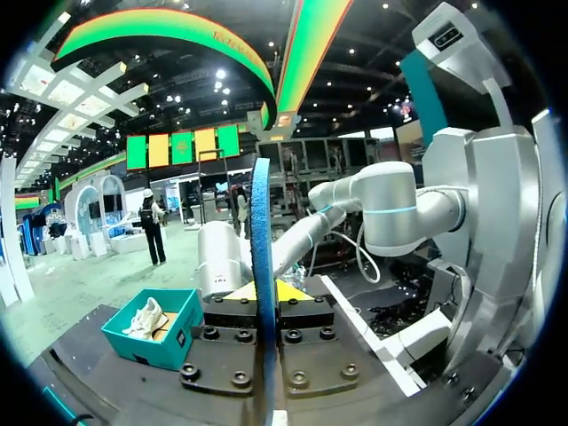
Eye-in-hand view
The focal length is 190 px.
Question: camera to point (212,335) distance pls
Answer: The photo places point (212,335) at a depth of 0.2 ft.

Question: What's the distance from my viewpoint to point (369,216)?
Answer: From where the picture was taken, point (369,216) is about 1.1 ft away.

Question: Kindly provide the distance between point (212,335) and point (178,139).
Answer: The 3D distance between point (212,335) and point (178,139) comes to 24.6 ft.

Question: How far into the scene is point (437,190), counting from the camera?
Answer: The distance between the lens and point (437,190) is 1.0 ft.

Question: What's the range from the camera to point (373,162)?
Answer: Along the camera's viewing axis, point (373,162) is 7.7 ft out.

